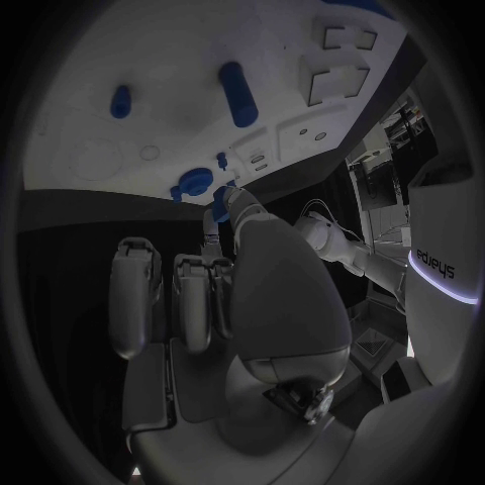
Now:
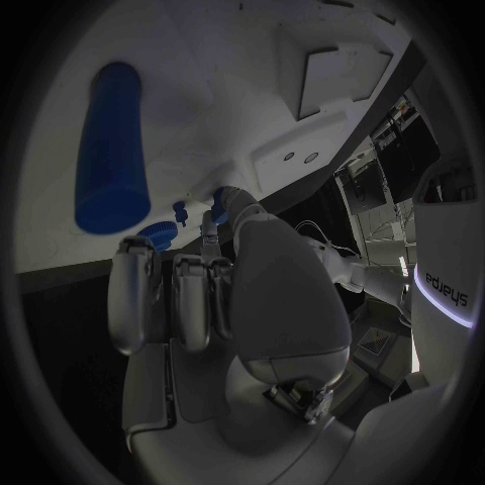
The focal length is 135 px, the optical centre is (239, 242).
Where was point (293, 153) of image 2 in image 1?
[306, 129]
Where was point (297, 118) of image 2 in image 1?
[308, 105]
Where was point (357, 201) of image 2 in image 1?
[368, 198]
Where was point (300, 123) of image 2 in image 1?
[311, 109]
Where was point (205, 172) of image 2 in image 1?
[246, 132]
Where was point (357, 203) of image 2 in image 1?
[368, 200]
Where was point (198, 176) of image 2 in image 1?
[240, 134]
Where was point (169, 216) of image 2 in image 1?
[210, 164]
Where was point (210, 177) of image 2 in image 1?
[248, 137]
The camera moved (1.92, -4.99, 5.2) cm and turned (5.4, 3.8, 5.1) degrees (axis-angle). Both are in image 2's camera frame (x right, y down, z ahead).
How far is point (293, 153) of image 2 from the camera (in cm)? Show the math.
Same point in image 1: (306, 129)
Lens distortion: too large to triangulate
Estimated depth ≈ 13.1 cm
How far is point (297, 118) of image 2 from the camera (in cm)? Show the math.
Same point in image 1: (308, 105)
Lens distortion: too large to triangulate
Estimated depth ≈ 6.5 cm
